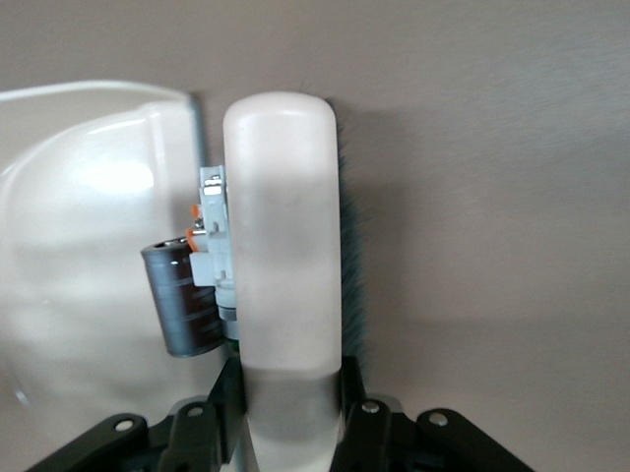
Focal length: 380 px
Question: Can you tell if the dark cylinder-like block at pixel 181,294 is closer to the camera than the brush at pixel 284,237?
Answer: No.

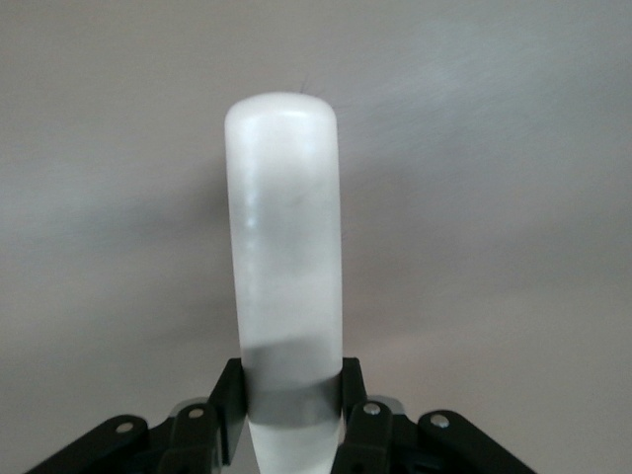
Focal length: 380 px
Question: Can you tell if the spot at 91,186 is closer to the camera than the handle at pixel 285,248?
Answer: No.

